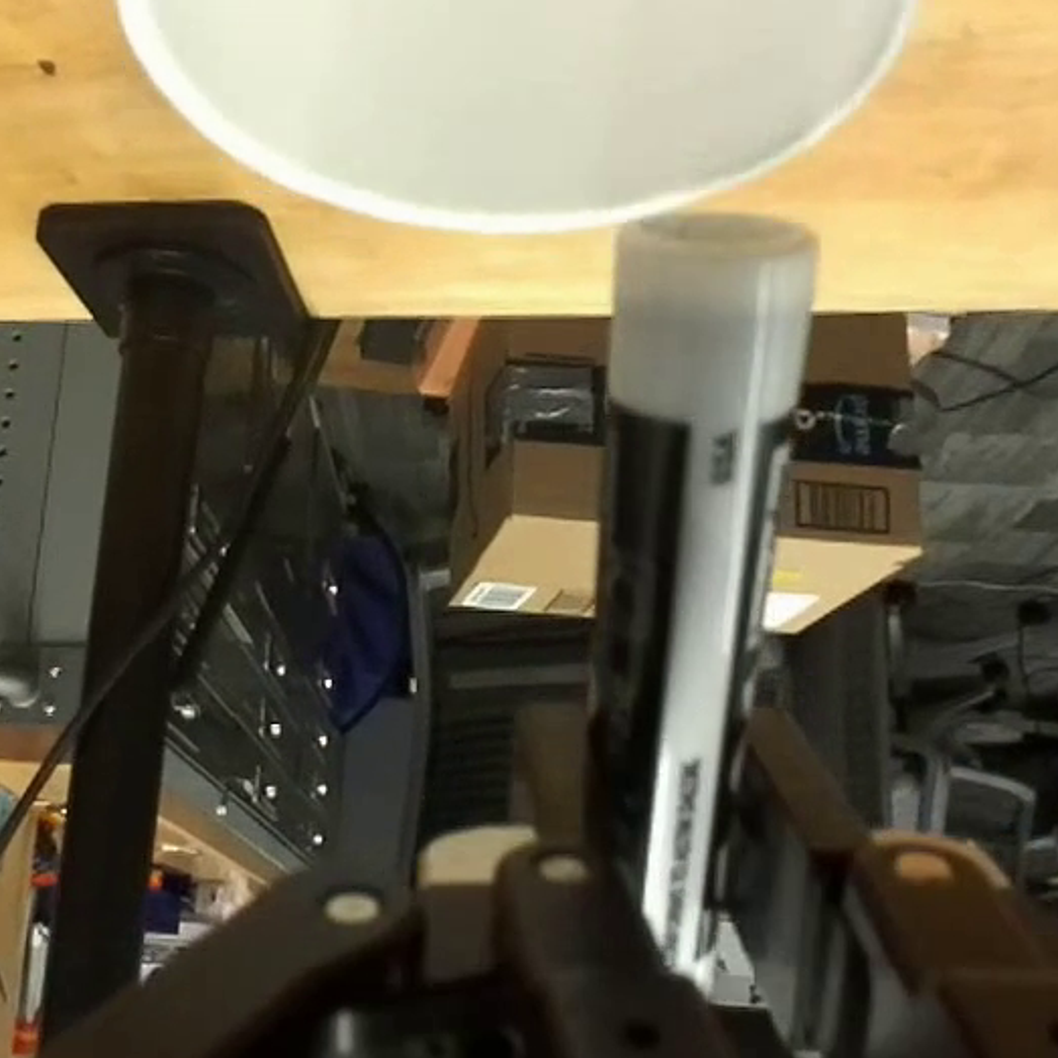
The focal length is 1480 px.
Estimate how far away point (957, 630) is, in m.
4.090
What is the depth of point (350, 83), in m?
0.203
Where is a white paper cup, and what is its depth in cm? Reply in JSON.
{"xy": [516, 51], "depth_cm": 20.6}
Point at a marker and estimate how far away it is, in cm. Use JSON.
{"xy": [698, 395], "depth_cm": 12.8}
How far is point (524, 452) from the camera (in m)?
1.160
